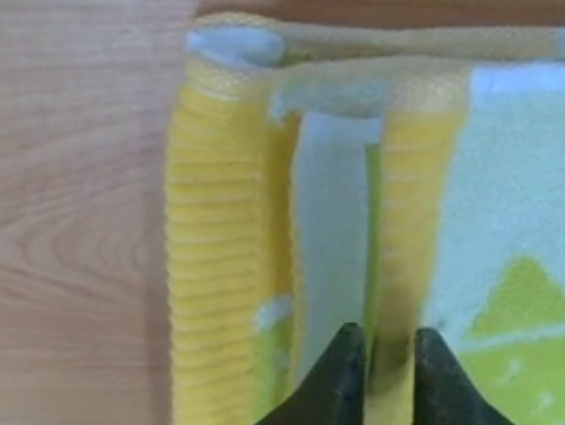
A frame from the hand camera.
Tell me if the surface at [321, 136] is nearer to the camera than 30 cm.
yes
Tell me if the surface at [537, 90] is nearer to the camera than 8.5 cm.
no
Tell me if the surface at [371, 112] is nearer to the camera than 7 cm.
no
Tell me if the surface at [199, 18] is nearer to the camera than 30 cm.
yes
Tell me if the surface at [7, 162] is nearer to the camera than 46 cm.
yes
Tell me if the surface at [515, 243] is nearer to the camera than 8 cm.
no
